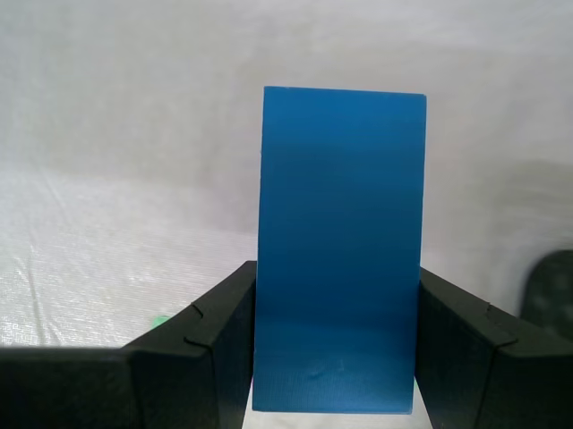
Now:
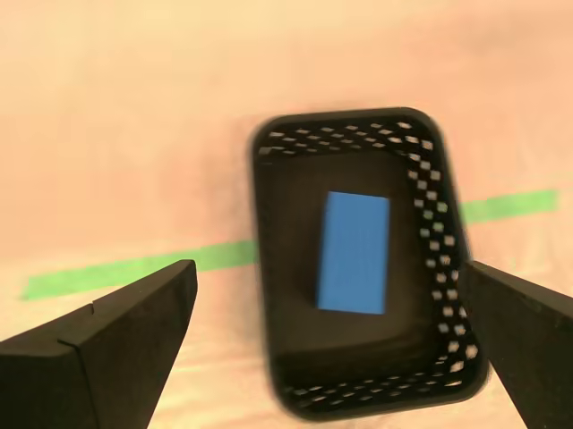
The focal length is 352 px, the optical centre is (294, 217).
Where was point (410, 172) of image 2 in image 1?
out of view
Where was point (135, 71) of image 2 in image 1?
[386, 27]
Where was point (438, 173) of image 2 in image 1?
out of view
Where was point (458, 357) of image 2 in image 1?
out of view
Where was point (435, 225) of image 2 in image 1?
out of view
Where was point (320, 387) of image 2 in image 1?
out of view
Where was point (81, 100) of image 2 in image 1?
[288, 55]
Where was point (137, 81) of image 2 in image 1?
[385, 48]
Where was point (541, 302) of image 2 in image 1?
on the gripper
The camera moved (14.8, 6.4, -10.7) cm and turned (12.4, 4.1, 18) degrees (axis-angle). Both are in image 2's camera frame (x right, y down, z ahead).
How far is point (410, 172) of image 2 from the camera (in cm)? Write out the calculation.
Match in image 1: out of view, so can't triangulate
Depth ≈ 29.0 cm
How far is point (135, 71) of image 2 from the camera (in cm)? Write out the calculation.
Match in image 1: (386, 27)
Lens distortion: small
Without the rotation = (386, 27) rotated by (-12.4, -4.1, -18) degrees = (307, 104)
Disparity in x = 307 − 135 = 172 px
Pixels from centre = 307 − 294 = 13 px
Depth = (focal length × move right − pixels from centre × move ahead) / disparity = (352 × 14.8 − 13 × (-10.7)) / 172 = (5209.6 − (-139.1)) / 172 = 5348.7 / 172 = 31.1 cm
